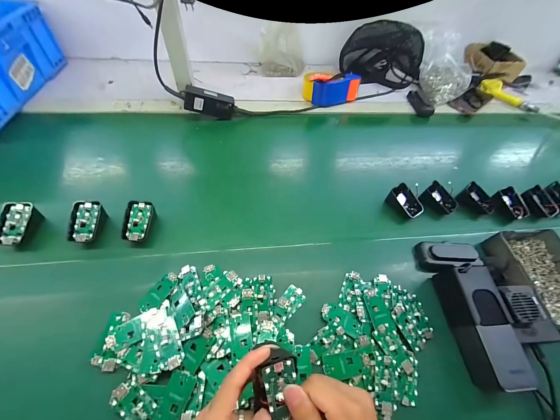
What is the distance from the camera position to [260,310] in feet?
1.179

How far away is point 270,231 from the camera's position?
0.762m

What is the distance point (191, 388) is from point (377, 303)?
0.924 feet

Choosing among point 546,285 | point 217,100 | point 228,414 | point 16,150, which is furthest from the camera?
point 16,150

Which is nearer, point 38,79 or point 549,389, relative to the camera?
point 549,389

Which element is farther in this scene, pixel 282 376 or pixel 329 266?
pixel 329 266

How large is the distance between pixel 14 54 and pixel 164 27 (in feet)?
1.347

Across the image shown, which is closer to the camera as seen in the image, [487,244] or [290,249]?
[487,244]

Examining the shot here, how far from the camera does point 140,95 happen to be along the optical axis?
72.1cm

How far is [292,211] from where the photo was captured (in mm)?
740

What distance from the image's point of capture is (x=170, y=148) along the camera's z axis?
0.726 meters

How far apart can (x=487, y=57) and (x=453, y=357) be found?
95.3 cm

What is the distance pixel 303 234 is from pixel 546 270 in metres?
0.500

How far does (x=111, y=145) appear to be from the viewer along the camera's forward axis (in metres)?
0.763

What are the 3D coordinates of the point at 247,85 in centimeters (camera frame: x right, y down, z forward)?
(-9.8, -37.2, 72.7)

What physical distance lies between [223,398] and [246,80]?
0.784 metres

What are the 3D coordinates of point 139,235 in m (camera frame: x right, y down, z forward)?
(-0.234, 0.042, 0.403)

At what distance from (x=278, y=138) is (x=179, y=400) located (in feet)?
2.113

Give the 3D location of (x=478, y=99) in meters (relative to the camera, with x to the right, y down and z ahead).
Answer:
(0.698, -0.391, 0.857)

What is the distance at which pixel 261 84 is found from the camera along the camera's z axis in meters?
0.737

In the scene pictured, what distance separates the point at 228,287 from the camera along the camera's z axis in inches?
14.49

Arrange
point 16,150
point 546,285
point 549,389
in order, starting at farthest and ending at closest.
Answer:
point 16,150 → point 546,285 → point 549,389

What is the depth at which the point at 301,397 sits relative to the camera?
0.741ft
